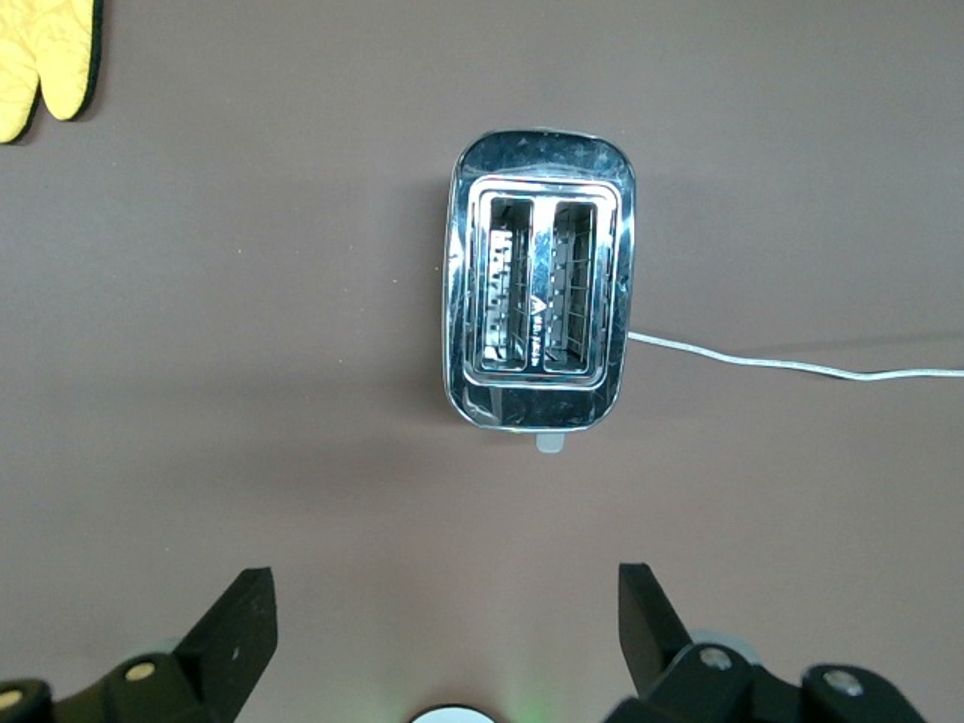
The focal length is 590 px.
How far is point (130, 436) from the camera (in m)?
0.661
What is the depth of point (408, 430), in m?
0.675
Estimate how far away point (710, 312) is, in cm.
66.8
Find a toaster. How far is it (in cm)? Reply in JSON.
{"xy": [538, 300], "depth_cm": 48.1}
